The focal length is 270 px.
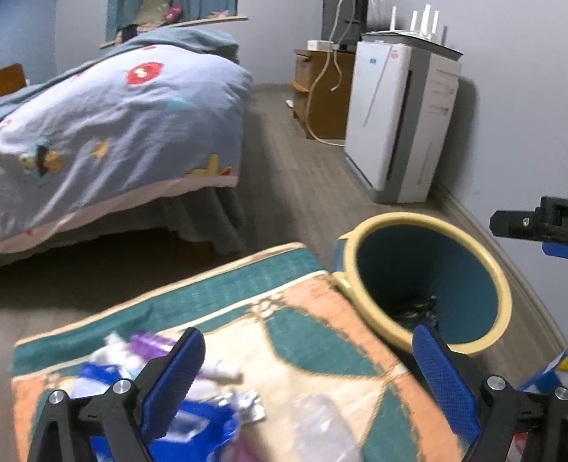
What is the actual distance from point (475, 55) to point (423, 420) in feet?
3.29

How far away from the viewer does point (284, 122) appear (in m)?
1.67

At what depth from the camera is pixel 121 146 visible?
411 millimetres

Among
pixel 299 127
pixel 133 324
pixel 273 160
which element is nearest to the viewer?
pixel 133 324

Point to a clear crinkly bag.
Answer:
(327, 442)

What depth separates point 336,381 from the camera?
9.53 inches

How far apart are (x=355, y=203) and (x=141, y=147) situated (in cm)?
72.2

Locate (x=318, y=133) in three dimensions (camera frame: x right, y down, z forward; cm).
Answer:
(17.6, -53.4, 139.4)

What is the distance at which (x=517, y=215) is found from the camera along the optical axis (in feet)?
0.40

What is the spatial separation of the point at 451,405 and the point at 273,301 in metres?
0.27

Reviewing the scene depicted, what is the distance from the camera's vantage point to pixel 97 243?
0.75 metres

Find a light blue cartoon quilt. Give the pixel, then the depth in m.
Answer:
(104, 131), 0.405 m

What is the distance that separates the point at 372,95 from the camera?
0.83 metres

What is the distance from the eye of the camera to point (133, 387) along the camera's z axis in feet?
0.21

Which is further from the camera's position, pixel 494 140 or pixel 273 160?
pixel 273 160

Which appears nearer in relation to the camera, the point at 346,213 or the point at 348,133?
the point at 346,213

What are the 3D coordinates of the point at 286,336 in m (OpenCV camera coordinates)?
(0.001, 0.117, 0.286)

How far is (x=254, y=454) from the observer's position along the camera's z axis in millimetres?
182

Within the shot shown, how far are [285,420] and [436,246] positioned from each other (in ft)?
1.22
